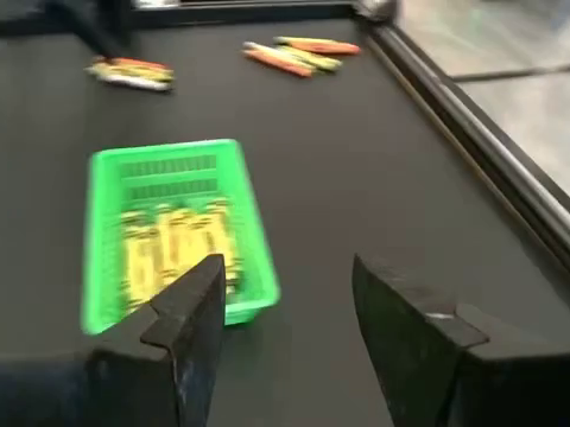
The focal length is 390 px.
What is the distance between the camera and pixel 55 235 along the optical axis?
309mm

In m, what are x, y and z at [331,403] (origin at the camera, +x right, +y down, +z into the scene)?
(0.031, 0.127, 0.260)

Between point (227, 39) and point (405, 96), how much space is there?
25.4 centimetres

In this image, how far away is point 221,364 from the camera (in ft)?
0.868

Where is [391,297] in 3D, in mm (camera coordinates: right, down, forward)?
(22, 18, 84)

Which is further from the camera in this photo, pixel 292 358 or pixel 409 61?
pixel 409 61

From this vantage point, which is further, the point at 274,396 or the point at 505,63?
the point at 505,63

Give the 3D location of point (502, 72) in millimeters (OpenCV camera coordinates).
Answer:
(1205, -782, 2236)

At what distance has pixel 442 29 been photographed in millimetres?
2487

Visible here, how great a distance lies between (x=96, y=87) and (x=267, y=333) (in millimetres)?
352

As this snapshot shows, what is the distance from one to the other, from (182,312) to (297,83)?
45.8cm

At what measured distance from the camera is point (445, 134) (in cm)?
45.8

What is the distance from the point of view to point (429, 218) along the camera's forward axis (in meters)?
0.375

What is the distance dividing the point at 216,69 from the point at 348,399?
1.324 ft

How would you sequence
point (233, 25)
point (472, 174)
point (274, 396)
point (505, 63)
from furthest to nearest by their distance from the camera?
point (505, 63) > point (233, 25) > point (472, 174) > point (274, 396)

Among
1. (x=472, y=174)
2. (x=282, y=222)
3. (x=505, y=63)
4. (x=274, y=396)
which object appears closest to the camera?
(x=274, y=396)

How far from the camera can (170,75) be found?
1.519ft

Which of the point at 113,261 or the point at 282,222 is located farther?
the point at 282,222

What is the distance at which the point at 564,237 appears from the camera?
14.11 inches

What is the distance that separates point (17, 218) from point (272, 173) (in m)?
0.233

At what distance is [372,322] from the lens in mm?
94

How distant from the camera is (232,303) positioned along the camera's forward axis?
286 millimetres

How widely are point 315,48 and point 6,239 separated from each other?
43.8 centimetres
